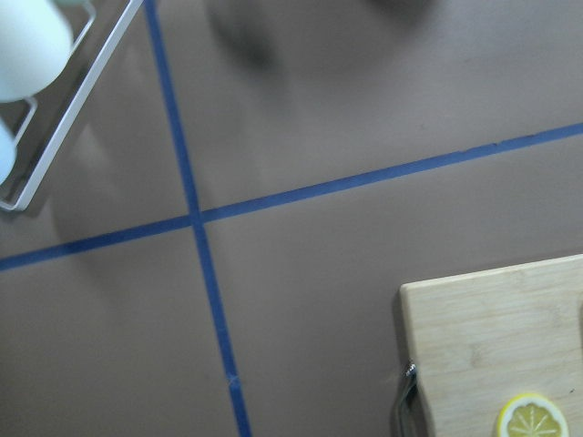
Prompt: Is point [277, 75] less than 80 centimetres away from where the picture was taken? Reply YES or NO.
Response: YES

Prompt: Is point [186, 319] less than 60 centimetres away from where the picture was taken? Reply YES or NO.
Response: YES

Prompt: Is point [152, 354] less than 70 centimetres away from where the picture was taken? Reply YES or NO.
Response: YES

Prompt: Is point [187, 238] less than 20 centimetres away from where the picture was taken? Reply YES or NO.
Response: NO

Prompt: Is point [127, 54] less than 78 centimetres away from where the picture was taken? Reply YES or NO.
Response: YES

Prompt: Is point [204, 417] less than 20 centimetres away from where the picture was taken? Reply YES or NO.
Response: NO

